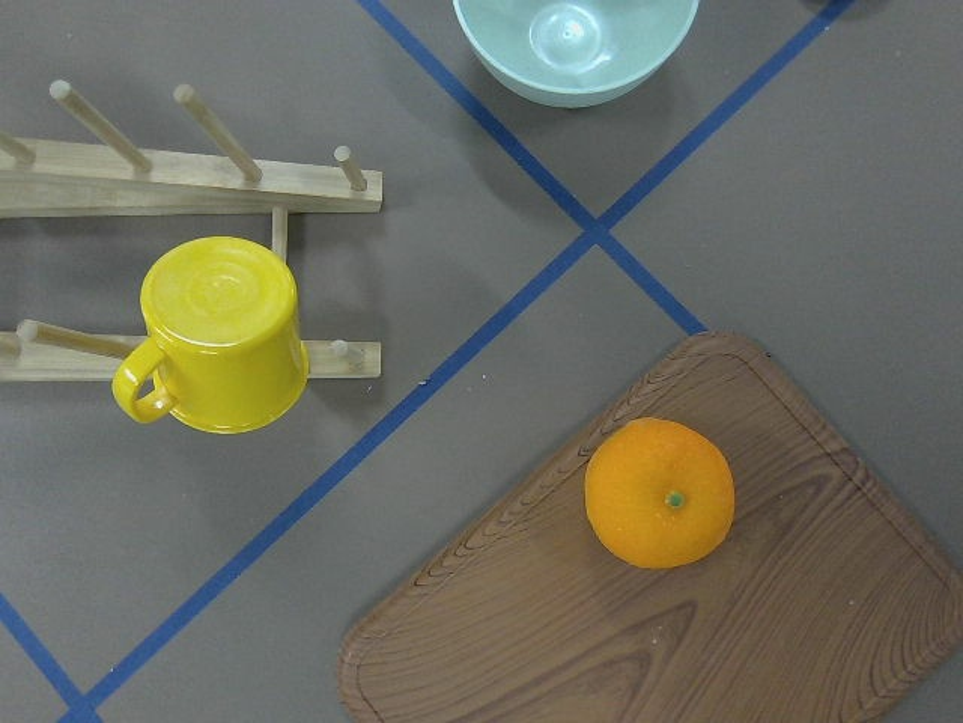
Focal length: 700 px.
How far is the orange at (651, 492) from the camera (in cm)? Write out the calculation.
Real span ≈ 7.1 cm
Opposite edges: (584, 492), (733, 492)
Span in the image = 733 - 584 = 149 px
Distance = focal length × real span / span in the image = 700 × 7.1 / 149 = 33.4 cm
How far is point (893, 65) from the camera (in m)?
0.421
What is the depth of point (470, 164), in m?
0.422
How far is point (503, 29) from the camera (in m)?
0.414
